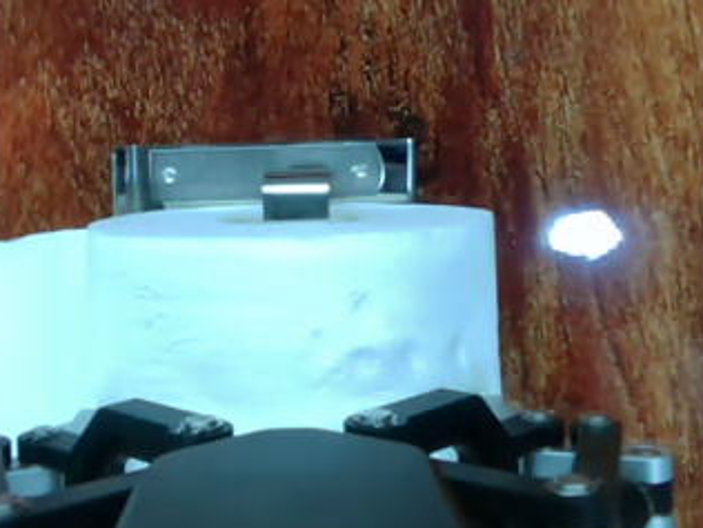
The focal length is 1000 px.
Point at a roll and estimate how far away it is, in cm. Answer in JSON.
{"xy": [274, 324], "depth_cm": 23.3}
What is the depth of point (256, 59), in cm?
34.9
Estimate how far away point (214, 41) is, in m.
0.349
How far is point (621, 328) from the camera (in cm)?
35.1
